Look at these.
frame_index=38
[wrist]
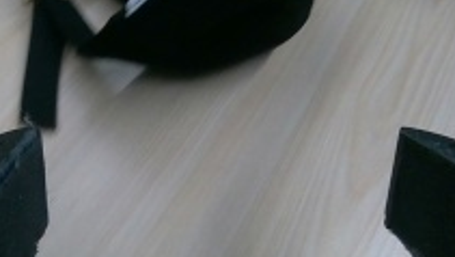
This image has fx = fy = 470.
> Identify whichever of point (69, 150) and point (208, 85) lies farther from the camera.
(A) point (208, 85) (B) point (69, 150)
(A)
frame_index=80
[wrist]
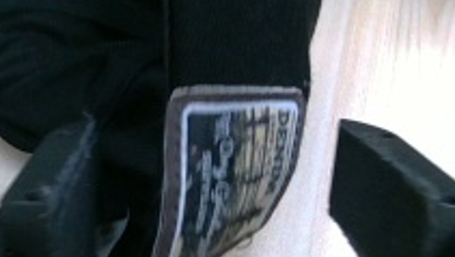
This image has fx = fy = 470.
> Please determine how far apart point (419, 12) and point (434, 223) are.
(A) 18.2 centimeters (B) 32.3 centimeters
(A)
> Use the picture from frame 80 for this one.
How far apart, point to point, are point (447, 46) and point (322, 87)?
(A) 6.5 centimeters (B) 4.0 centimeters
(A)
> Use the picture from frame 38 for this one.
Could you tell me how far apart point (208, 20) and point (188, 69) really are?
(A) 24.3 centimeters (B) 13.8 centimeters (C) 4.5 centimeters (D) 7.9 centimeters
(C)
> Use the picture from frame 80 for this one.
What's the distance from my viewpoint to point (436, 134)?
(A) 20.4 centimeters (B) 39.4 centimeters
(A)
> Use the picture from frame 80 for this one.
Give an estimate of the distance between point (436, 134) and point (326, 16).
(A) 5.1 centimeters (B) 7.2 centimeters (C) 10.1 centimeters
(B)
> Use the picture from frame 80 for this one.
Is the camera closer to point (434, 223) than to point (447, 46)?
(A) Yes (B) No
(A)
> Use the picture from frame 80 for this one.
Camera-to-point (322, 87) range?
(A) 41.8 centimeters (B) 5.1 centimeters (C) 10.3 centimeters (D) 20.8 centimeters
(D)
